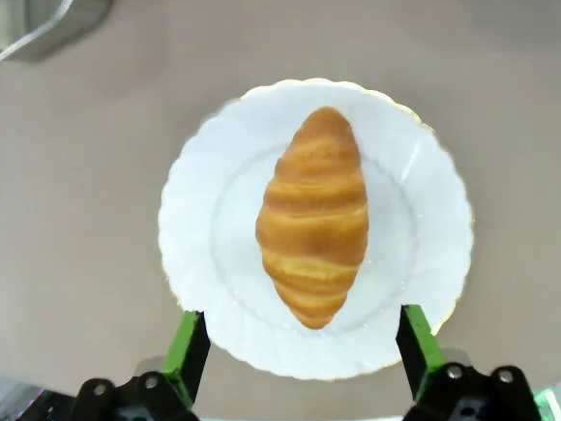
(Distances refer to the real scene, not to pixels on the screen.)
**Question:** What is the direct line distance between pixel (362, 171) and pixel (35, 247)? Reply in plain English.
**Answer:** Pixel (362, 171) and pixel (35, 247) are 0.319 meters apart.

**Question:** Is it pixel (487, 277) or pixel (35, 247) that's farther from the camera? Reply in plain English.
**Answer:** Checking pixel (487, 277) against pixel (35, 247), the farther from the camera turns out to be pixel (35, 247).

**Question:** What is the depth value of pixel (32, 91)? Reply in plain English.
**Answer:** The scene depth at pixel (32, 91) is 0.249 meters.

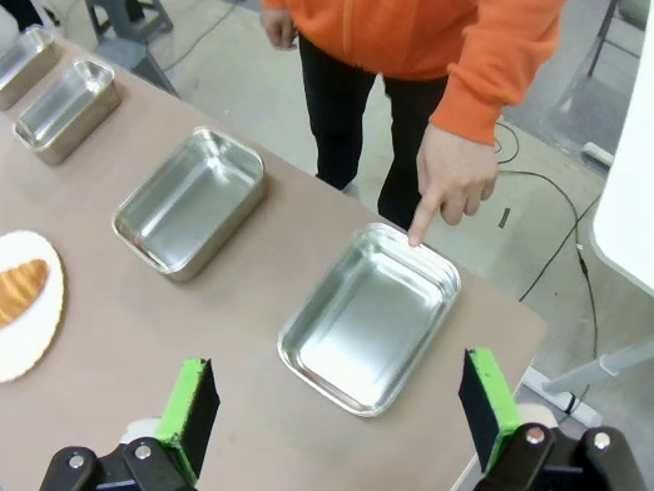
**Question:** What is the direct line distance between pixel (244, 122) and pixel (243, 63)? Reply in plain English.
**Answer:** Pixel (244, 122) and pixel (243, 63) are 0.381 meters apart.

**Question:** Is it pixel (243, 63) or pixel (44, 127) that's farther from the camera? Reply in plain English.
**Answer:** Checking pixel (243, 63) against pixel (44, 127), the farther from the camera turns out to be pixel (243, 63).

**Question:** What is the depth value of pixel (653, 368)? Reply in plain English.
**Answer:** The scene depth at pixel (653, 368) is 1.243 meters.

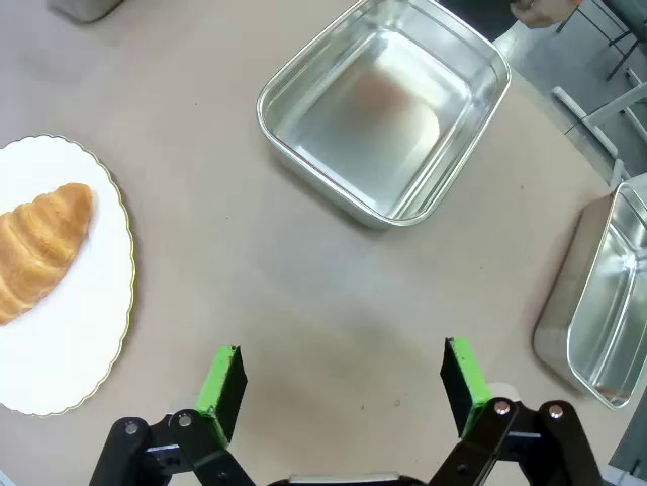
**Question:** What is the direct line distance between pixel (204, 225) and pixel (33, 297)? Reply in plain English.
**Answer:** Pixel (204, 225) and pixel (33, 297) are 0.139 meters apart.

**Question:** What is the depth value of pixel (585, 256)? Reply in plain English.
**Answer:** The scene depth at pixel (585, 256) is 0.246 meters.

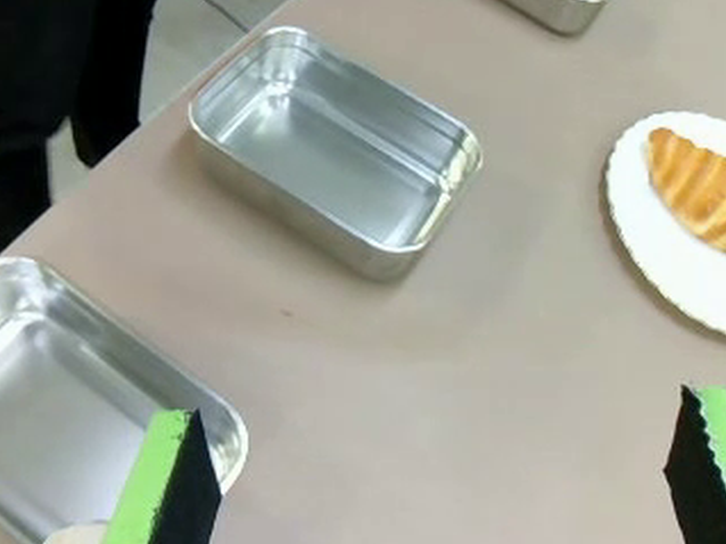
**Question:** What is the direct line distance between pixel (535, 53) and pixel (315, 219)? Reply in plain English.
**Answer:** Pixel (535, 53) and pixel (315, 219) are 0.307 meters apart.

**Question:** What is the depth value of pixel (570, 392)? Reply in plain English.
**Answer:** The scene depth at pixel (570, 392) is 0.544 meters.

